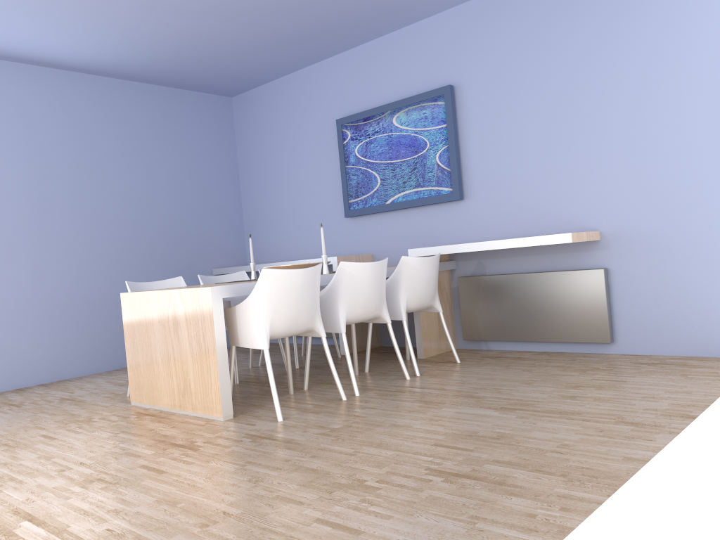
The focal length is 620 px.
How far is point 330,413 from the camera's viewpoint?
10.8 feet

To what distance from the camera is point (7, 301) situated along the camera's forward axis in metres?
5.05

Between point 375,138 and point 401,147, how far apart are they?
29cm

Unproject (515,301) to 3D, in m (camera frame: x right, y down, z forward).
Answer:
(1.15, 0.24, 4.62)

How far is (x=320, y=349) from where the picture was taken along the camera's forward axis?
5.77 metres

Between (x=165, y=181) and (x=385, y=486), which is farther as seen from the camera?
(x=165, y=181)

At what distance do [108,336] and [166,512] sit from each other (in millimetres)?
3927

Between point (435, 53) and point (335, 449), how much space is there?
354cm

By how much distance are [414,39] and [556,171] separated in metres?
1.70

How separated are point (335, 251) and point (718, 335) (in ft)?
10.8

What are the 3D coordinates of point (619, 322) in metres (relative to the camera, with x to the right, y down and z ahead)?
(1.74, 0.35, 4.20)

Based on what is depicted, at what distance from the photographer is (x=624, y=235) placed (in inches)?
163

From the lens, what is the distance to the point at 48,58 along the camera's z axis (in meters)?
5.19

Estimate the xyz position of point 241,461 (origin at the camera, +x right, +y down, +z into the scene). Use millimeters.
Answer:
(-491, 794, 2583)

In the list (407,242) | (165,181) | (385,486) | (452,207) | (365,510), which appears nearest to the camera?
(365,510)

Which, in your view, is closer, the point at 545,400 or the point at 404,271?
the point at 545,400

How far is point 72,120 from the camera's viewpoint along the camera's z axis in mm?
5524

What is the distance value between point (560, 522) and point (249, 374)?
10.9 ft

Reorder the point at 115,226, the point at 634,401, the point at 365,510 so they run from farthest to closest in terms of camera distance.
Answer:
the point at 115,226 → the point at 634,401 → the point at 365,510

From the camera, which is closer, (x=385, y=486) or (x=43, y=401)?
(x=385, y=486)

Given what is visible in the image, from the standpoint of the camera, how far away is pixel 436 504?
196cm

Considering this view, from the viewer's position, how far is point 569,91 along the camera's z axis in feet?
14.1

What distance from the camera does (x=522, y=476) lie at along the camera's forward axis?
6.99ft
